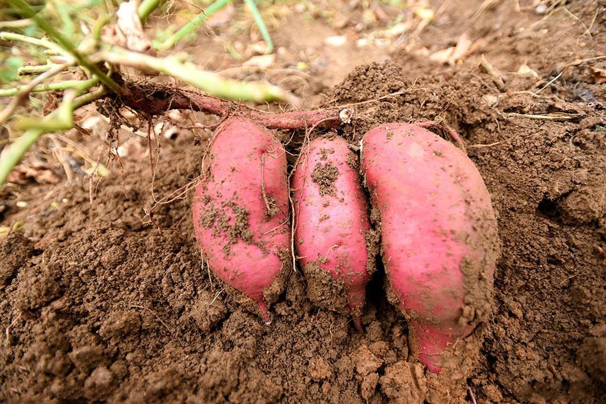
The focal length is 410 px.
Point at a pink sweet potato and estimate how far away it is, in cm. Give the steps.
Pixel: (432, 234)
Endpoints: (405, 123), (444, 365)
Size in the image = √((444 - 405)² + (365 - 123)²) = 245 px
Real size ≈ 17.5 cm
Distance = focal length · real size / size in the image = 410 · 17.5 / 245 = 29.3 cm
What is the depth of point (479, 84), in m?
0.40
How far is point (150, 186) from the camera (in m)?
0.40
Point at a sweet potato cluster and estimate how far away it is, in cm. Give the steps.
Pixel: (351, 226)
Endpoints: (198, 187), (494, 259)
Size in the image = √((494 - 198)² + (259 - 187)²) = 305 px
Real size ≈ 23.5 cm
Distance = focal length · real size / size in the image = 410 · 23.5 / 305 = 31.6 cm
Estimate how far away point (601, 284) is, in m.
0.31
